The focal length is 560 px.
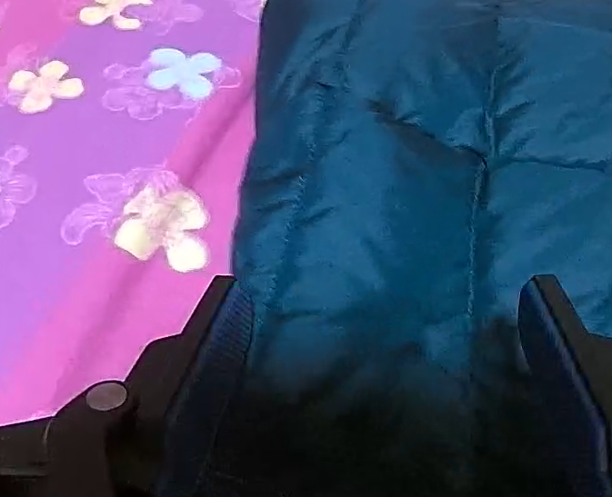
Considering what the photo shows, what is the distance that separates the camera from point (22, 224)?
0.655 feet

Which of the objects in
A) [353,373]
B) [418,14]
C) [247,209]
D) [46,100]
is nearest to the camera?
[353,373]

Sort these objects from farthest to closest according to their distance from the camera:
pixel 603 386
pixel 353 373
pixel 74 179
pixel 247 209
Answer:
pixel 74 179
pixel 247 209
pixel 353 373
pixel 603 386

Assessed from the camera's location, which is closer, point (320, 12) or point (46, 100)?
point (320, 12)

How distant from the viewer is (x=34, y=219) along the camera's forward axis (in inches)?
7.92

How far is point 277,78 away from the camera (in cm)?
17.7

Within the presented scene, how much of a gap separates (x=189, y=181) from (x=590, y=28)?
0.179 metres

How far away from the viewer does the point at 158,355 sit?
96mm

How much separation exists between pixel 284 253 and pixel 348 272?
1.7 centimetres

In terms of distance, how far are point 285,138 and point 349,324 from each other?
0.058 m

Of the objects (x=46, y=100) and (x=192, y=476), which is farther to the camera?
(x=46, y=100)

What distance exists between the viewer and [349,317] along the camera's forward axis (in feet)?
0.433

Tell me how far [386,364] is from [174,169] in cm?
12.6

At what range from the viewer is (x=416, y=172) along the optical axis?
0.499ft

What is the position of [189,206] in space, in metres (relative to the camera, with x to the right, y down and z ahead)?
(-0.044, -0.015, 0.206)

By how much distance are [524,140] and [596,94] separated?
0.041 m

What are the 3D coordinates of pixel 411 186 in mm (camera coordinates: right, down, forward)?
(29, -17, 150)

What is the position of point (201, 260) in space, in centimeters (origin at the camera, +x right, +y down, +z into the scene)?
(-3.6, 0.5, 19.4)

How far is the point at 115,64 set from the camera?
0.255 m

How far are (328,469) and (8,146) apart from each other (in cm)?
19.3

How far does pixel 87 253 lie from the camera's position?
19.3cm

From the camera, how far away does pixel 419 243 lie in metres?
0.144

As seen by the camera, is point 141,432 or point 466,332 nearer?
point 141,432
